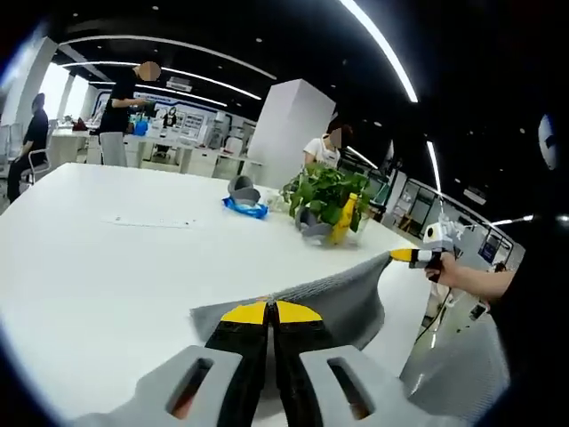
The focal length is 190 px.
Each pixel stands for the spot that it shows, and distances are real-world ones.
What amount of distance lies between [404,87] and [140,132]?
13.481 feet

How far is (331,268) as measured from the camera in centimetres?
52.2

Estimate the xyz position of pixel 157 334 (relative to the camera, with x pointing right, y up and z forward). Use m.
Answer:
(-0.159, -0.156, 0.175)

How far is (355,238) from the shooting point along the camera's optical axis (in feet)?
2.90

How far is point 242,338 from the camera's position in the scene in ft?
0.22

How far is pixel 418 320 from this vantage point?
0.35 meters

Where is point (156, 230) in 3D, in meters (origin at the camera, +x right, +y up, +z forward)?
(-0.297, -0.035, 0.390)

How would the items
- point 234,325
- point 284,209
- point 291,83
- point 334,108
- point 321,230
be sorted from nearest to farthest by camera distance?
point 234,325, point 321,230, point 284,209, point 291,83, point 334,108

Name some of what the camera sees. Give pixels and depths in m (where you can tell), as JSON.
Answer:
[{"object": "grey towel", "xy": [342, 298]}, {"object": "paper sheet", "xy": [148, 222], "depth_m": 0.405}, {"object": "white table", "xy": [107, 267]}, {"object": "potted plant", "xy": [322, 189], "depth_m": 0.698}, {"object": "yellow bottle", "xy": [342, 219], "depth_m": 0.672}]

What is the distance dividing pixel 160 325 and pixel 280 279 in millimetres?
267

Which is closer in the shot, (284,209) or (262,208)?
(262,208)

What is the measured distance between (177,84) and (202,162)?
433.8 centimetres

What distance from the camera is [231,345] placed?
2.41 inches

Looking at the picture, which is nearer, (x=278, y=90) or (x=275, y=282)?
(x=275, y=282)

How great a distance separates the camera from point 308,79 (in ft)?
9.75

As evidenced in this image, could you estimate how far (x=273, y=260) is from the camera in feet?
1.54

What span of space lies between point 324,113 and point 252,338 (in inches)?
162.56

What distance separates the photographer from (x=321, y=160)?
161.5cm
